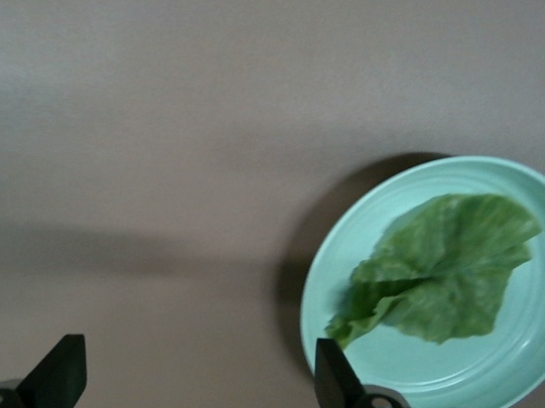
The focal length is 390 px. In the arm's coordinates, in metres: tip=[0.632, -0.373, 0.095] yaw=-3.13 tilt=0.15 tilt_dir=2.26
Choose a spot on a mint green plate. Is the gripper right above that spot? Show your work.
Mint green plate: pixel (464, 380)
Spot straight below the gripper: (196, 271)
Offset right in the picture ≈ 0.201 m
Offset up in the picture ≈ -0.096 m
Picture right, in the arm's axes = (cos(yaw), sin(yaw)) = (cos(-3.13), sin(-3.13)) = (-1.000, -0.012)
Picture up, in the arm's axes = (-sin(yaw), cos(yaw)) = (0.012, -1.000)
Move = offset right * picture right + offset up * picture up = 0.201 * (-1.000, -0.012) + (-0.096) * (0.012, -1.000) = (-0.202, 0.094) m
Target = tip + move = (0.632, -0.373) + (-0.202, 0.094) = (0.430, -0.279) m
Distance to move = sqrt((-0.202)^2 + 0.094^2) = 0.223 m
Lined up (within 0.02 m)? 0.223 >= 0.02, so no
